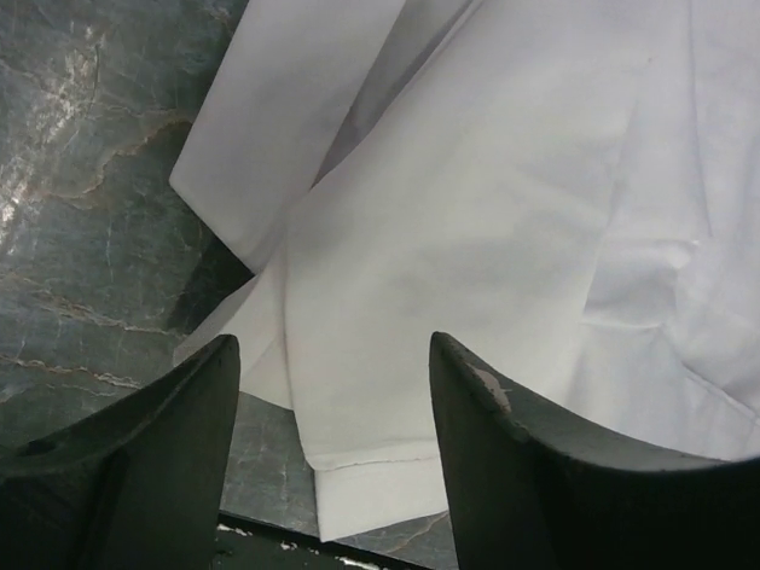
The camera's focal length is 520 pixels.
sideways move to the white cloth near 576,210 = 10 cm to the right
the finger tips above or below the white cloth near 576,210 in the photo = below
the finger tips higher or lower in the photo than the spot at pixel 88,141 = lower
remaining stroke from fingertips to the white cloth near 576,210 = 8 cm
